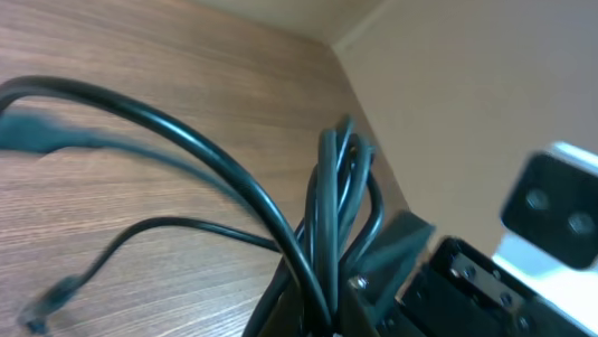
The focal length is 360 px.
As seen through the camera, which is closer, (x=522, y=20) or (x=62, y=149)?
(x=62, y=149)

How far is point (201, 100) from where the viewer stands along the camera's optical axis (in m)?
0.563

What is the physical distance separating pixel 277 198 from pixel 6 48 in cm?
37.1

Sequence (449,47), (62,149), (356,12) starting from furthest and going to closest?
(356,12) > (449,47) > (62,149)

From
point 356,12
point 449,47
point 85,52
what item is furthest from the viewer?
point 356,12

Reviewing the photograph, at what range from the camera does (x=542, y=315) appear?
14.8cm

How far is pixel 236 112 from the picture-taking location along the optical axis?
60.1cm

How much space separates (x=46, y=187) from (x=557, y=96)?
0.779m

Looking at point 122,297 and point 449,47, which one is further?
point 449,47

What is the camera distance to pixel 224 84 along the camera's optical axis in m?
0.612

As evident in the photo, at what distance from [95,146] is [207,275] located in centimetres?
19.5

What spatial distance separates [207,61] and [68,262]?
37.7cm

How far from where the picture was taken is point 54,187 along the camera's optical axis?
0.375m

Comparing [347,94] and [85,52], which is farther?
[347,94]

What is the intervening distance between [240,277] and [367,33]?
683 millimetres

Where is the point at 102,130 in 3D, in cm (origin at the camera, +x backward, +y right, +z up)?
(-43.6, -22.8, 4.4)

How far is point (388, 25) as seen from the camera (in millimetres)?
851

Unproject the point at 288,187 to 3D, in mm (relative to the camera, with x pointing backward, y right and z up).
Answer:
(-601, -15, -31)

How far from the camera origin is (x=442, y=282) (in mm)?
184

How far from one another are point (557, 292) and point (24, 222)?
1.361 feet

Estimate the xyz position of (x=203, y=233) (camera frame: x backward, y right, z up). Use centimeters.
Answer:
(-46.1, -11.8, -8.1)

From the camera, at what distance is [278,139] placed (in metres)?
0.641

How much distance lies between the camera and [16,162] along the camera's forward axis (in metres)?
0.364
